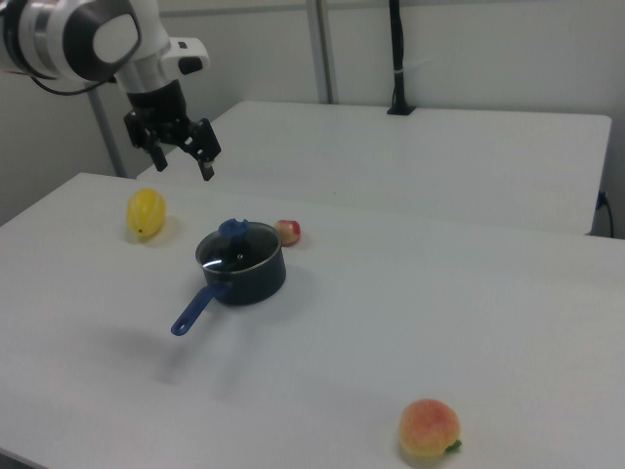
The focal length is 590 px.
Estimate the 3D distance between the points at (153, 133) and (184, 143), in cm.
4.9
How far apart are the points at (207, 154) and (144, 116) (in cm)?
10.4
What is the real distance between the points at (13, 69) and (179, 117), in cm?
22.0
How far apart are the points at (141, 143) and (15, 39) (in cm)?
26.7
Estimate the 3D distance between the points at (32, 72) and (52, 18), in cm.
8.8
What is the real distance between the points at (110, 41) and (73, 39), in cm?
4.3
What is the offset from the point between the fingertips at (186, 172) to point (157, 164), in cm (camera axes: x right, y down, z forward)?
-4.6, -1.3, 0.1
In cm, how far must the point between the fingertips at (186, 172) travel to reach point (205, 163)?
6.4
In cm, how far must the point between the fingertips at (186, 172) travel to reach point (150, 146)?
7.0
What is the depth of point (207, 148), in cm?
87.3
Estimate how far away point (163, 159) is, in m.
0.966
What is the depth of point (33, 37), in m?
0.682
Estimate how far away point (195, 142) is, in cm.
89.6
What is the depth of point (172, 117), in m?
0.848
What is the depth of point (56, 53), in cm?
67.6
